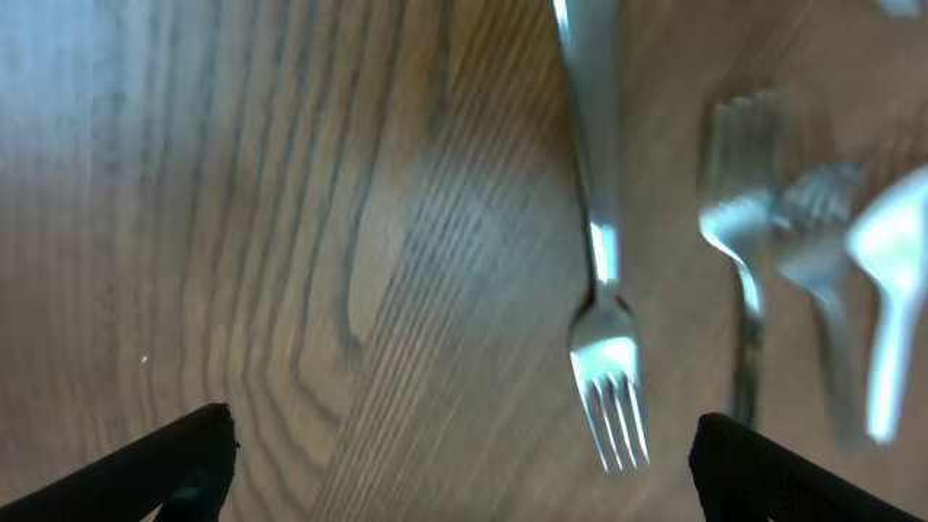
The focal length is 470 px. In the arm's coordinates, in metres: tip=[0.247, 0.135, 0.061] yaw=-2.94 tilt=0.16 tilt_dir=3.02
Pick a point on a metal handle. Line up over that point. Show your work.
Metal handle: pixel (587, 51)
Spot straight below the gripper: (431, 264)
Error right in the picture ≈ 0.045 m
Error up in the picture ≈ 0.064 m
Picture right, in the arm's axes = (cos(yaw), sin(yaw)) = (cos(-2.94), sin(-2.94)) = (-0.980, -0.200)
Picture up, in the arm's axes = (-sin(yaw), cos(yaw)) = (0.200, -0.980)
Move = error right * picture right + error up * picture up = 0.045 * (-0.980, -0.200) + 0.064 * (0.200, -0.980) = (-0.031, -0.072) m
New position = tip + move = (0.247, 0.135) + (-0.031, -0.072) = (0.216, 0.063) m
Length of the move = sqrt((-0.031)^2 + (-0.072)^2) = 0.078 m
Lined up to begin with (within 0.02 m)? 0.078 >= 0.02, so no
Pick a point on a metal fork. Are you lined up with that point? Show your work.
Metal fork: pixel (603, 345)
Spot straight below the gripper: (431, 264)
Error right in the picture ≈ 0.065 m
Error up in the picture ≈ -0.039 m
Picture right, in the arm's axes = (cos(yaw), sin(yaw)) = (cos(-2.94), sin(-2.94)) = (-0.980, -0.200)
Picture up, in the arm's axes = (-sin(yaw), cos(yaw)) = (0.200, -0.980)
Move = error right * picture right + error up * picture up = 0.065 * (-0.980, -0.200) + (-0.039) * (0.200, -0.980) = (-0.072, 0.025) m
New position = tip + move = (0.247, 0.135) + (-0.072, 0.025) = (0.175, 0.160) m
Length of the move = sqrt((-0.072)^2 + 0.025^2) = 0.076 m
Lined up (within 0.02 m)? 0.076 >= 0.02, so no
